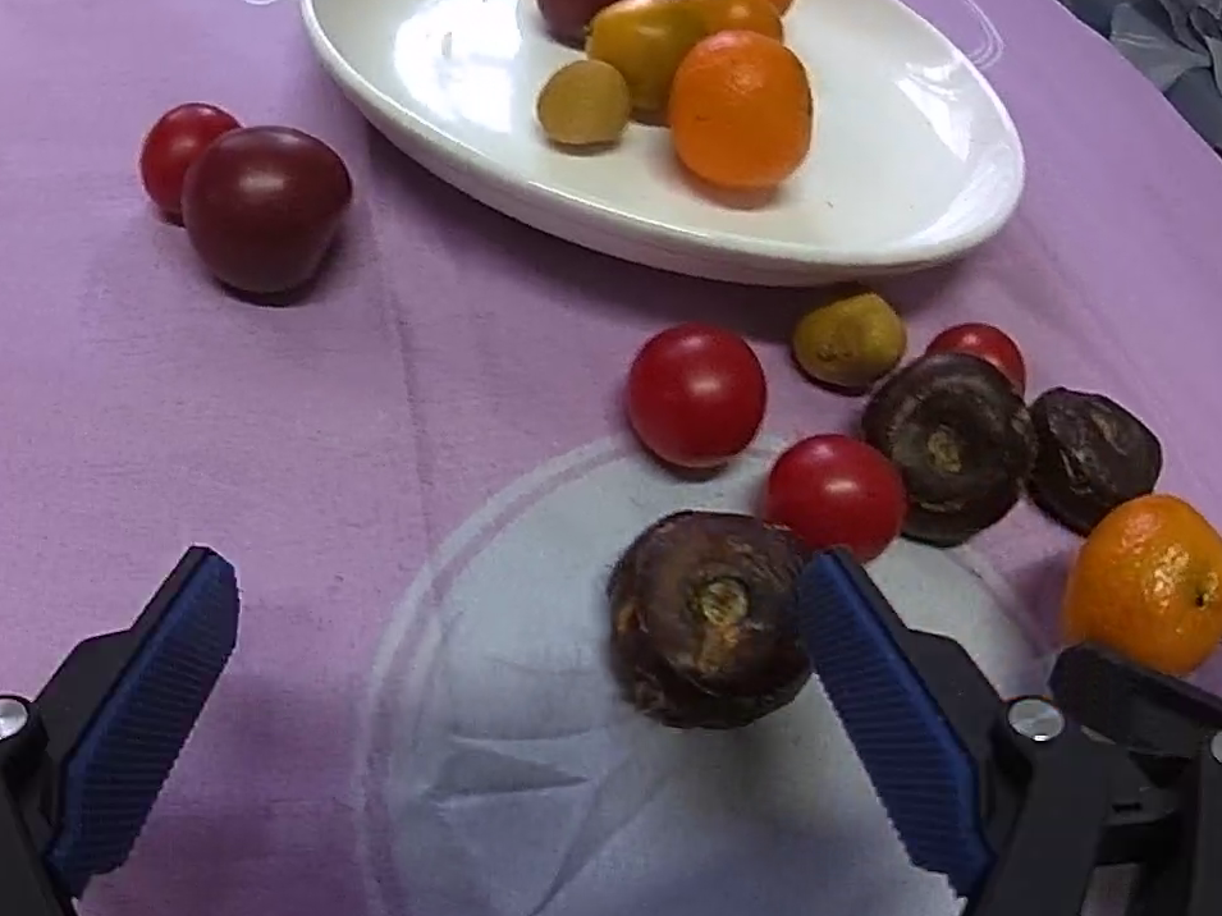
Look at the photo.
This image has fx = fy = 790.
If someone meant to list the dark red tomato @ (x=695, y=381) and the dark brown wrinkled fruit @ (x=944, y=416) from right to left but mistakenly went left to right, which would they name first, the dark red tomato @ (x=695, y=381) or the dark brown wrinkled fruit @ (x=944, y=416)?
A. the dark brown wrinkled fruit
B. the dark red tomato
B.

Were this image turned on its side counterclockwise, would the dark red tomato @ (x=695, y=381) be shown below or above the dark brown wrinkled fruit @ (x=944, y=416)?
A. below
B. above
A.

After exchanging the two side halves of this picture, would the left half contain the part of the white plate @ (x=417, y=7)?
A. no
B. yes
A.

